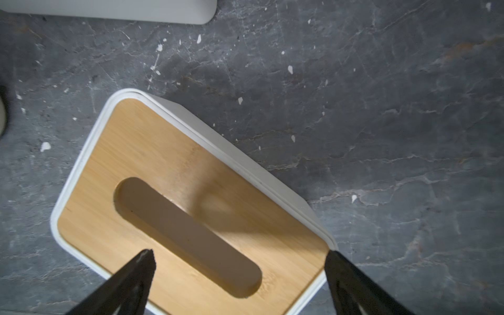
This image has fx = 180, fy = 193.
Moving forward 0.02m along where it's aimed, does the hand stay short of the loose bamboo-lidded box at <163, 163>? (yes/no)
Yes.
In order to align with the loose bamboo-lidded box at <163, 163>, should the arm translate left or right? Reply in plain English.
Relative to the gripper, the loose bamboo-lidded box at <163, 163> is on the left.
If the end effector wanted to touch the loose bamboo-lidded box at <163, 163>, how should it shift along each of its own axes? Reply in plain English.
The hand-frame displacement from the fingertips to the loose bamboo-lidded box at <163, 163> is 0.054m left, 0.032m up and 0.041m forward.
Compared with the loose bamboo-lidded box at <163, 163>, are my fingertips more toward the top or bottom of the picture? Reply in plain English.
The fingertips are nearer the bottom of the picture than the loose bamboo-lidded box at <163, 163>.
